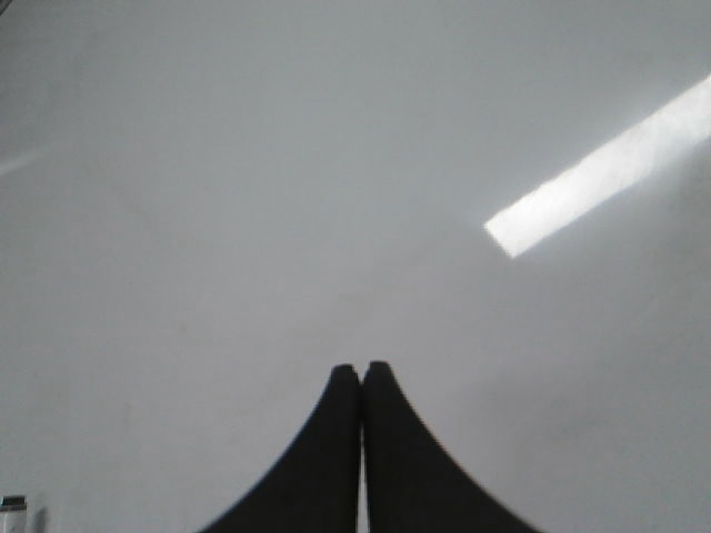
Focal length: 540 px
Q: Which has the larger depth value, the spot at pixel (x=198, y=140) or the spot at pixel (x=564, y=439)?
A: The spot at pixel (x=198, y=140), I'd say.
Q: Which has the larger depth value, the spot at pixel (x=32, y=340) or the spot at pixel (x=37, y=170)?
A: The spot at pixel (x=37, y=170), I'd say.
Q: Which has the larger depth value, the spot at pixel (x=186, y=258) or the spot at pixel (x=217, y=510)?
A: The spot at pixel (x=186, y=258), I'd say.
Q: Is the spot at pixel (x=382, y=133) less than 6 inches from the camera? Reply YES or NO.
A: NO
Q: Give an estimate of the distance between the spot at pixel (x=186, y=258) and the spot at pixel (x=382, y=133). Answer in inches.
A: Best guess: 6.1 inches.
Q: The spot at pixel (x=217, y=510) to the spot at pixel (x=564, y=439), how far in inches?
A: They're about 7.3 inches apart.
Q: How much distance lies between the spot at pixel (x=198, y=140) and the spot at pixel (x=37, y=170), point to point in inches?
A: Somewhere around 8.9 inches.
